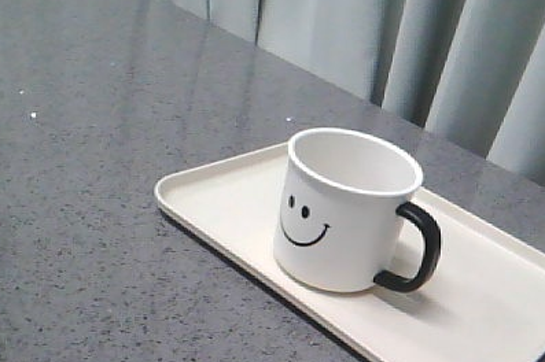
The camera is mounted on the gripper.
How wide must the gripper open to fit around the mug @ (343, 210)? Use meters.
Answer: From the image, the width of the mug @ (343, 210) is estimated at 0.105 meters.
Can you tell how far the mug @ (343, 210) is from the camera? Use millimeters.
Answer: From where the picture was taken, the mug @ (343, 210) is about 427 millimeters away.
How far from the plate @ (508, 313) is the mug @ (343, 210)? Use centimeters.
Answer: The mug @ (343, 210) and the plate @ (508, 313) are 15.9 centimeters apart.
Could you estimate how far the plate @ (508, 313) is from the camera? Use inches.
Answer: From the viewpoint of this photo, the plate @ (508, 313) is 19.6 inches away.
